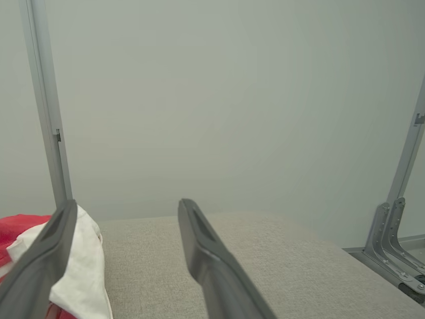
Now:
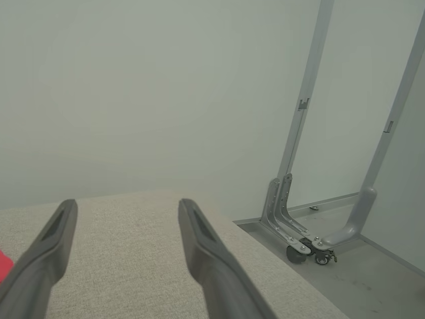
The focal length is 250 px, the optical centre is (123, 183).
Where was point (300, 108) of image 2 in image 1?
[416, 123]
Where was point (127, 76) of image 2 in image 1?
[216, 96]
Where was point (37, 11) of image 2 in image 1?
[135, 43]
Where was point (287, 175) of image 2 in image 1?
[398, 200]
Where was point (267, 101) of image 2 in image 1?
[375, 116]
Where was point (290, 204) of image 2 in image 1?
[401, 234]
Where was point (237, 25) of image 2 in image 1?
[338, 37]
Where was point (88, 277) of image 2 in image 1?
[204, 294]
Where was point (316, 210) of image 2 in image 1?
out of view
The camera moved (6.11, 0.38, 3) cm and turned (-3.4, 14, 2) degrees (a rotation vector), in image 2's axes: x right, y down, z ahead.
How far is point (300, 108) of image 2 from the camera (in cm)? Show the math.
In image 1: (416, 123)
Lens distortion: too large to triangulate
Depth by eye: about 78.2 cm
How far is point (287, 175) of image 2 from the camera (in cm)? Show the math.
In image 1: (398, 200)
Lens distortion: too large to triangulate
Depth by eye: about 86.5 cm
